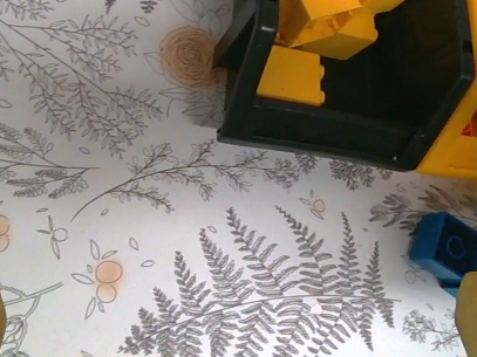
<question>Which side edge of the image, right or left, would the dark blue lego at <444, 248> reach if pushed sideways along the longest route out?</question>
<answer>Left.</answer>
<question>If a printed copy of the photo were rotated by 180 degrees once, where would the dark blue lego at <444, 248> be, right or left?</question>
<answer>Left.</answer>
